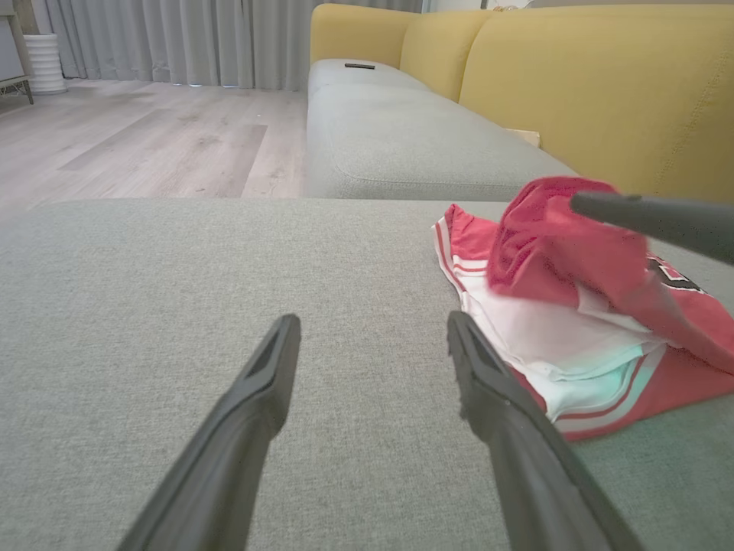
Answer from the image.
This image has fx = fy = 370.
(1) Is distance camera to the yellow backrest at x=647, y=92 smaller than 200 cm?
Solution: yes
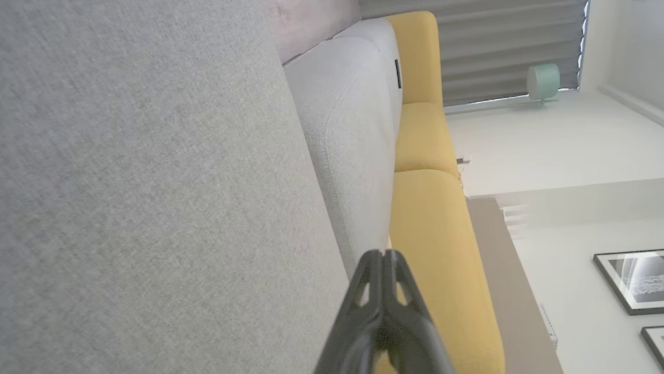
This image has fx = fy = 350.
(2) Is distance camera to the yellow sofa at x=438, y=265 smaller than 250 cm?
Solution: yes
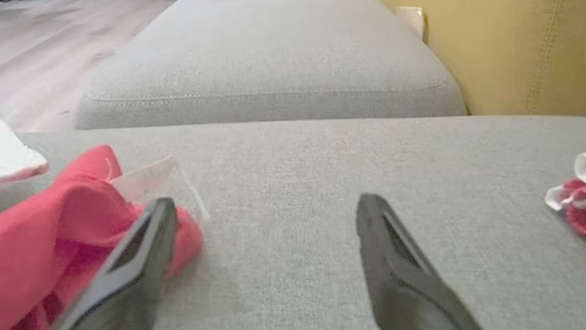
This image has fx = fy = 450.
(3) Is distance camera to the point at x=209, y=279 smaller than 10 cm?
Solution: no
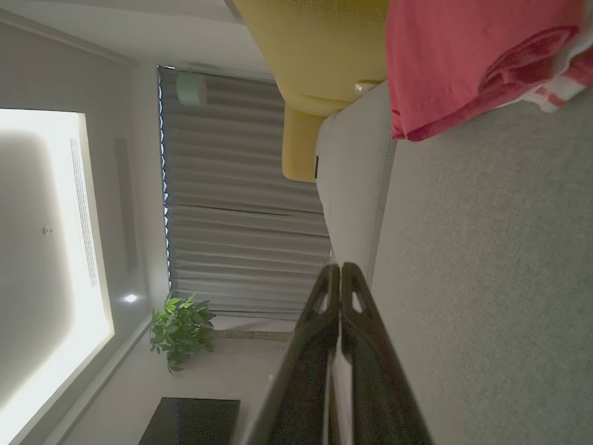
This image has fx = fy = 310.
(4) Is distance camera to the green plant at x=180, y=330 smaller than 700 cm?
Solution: yes
